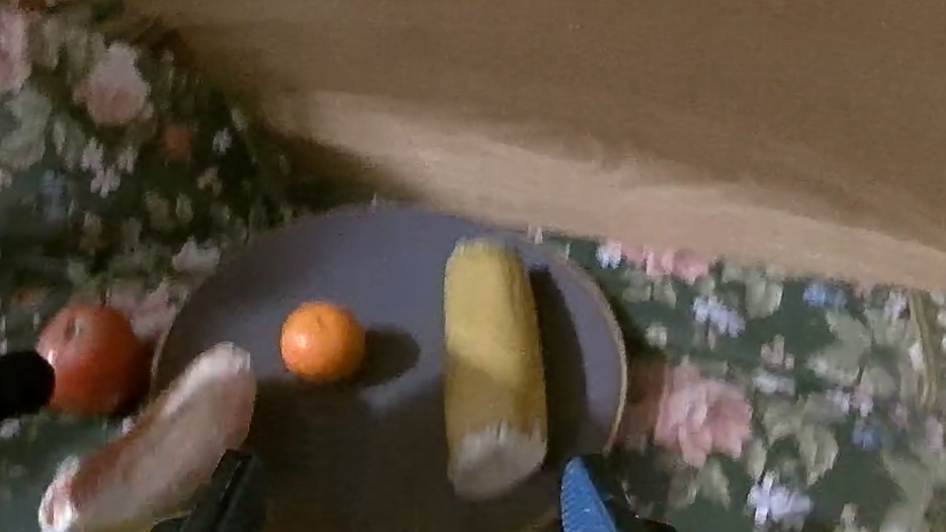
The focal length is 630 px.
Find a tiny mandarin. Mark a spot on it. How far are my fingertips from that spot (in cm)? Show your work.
Where the fingertips would meet: at (416, 486), depth: about 12.9 cm
Tiny mandarin: at (324, 340), depth: about 24.4 cm
Ahead = object depth - fingertip depth = 24.4 - 12.9 = 11.5 cm
Right of the fingertips: about -3.5 cm
Down from the fingertips: about -2.6 cm
Distance = sqrt(ahead^2 + right^2 + down^2) = sqrt(11.5^2 + (-3.5)^2 + (-2.6)^2) = 12.3 cm
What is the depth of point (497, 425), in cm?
20.1
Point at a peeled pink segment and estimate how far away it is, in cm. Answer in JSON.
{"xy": [150, 472], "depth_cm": 18.5}
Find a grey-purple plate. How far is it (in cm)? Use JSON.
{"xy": [352, 454], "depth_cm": 23.2}
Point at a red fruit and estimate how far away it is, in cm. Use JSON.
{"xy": [93, 349], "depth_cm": 23.1}
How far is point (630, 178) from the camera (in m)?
0.31
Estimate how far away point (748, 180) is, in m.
0.29
